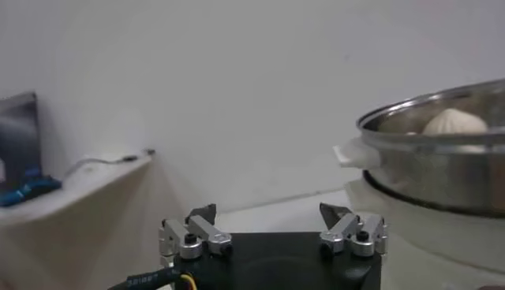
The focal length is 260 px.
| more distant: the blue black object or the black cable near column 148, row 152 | black cable |
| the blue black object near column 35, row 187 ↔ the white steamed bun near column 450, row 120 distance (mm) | 693 |
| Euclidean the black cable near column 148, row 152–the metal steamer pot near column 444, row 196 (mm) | 662 |
